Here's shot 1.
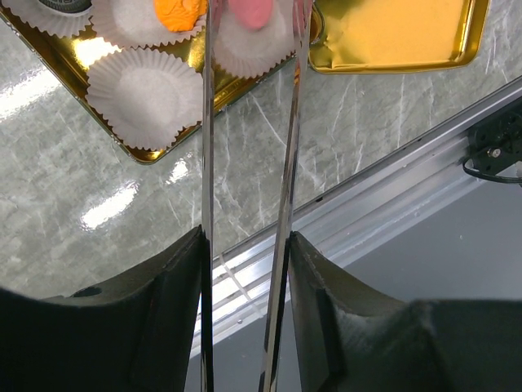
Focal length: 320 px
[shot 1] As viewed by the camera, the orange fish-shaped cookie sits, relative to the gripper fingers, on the left.
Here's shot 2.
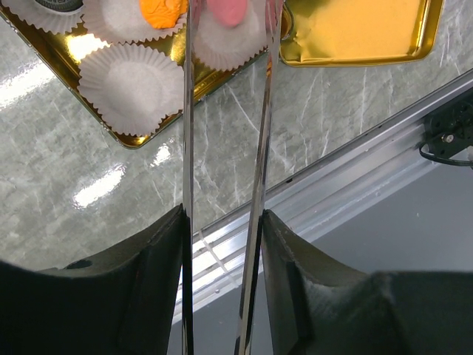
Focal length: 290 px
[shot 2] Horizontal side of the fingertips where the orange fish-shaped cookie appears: left
